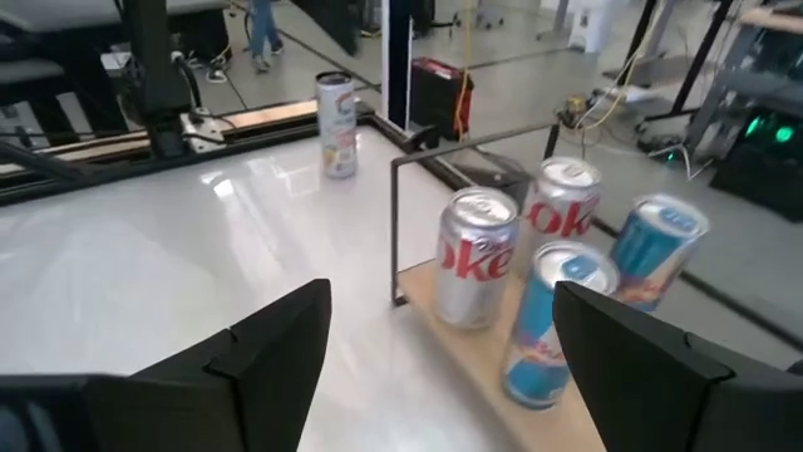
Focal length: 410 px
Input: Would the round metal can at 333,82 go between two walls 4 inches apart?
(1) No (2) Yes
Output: 2
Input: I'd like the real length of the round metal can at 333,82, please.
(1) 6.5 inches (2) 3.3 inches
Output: 1
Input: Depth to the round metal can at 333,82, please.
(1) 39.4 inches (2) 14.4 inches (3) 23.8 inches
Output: 3
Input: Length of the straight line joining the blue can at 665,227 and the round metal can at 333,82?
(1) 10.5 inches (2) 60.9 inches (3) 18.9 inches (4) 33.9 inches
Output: 3
